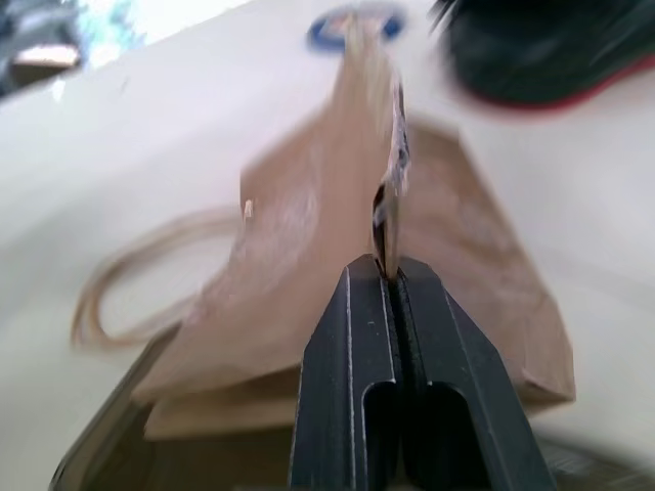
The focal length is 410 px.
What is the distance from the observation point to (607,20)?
0.960 ft

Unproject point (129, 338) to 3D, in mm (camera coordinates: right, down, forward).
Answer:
(-103, 49, 213)

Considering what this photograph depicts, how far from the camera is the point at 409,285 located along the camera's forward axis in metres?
0.073

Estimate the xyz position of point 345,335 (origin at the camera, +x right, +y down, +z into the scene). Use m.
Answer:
(0.004, 0.015, 0.065)

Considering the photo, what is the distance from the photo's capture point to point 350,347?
63mm

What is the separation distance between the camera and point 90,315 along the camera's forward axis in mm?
231

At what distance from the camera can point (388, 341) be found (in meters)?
0.064

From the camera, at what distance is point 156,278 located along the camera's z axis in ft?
0.794

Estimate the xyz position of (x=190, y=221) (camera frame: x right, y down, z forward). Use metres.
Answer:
(-0.088, -0.016, 0.269)

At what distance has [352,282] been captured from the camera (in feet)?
0.249

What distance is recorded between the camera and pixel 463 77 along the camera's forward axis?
12.43 inches

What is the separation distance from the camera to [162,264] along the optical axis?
0.817ft

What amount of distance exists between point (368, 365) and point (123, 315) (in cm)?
20.7
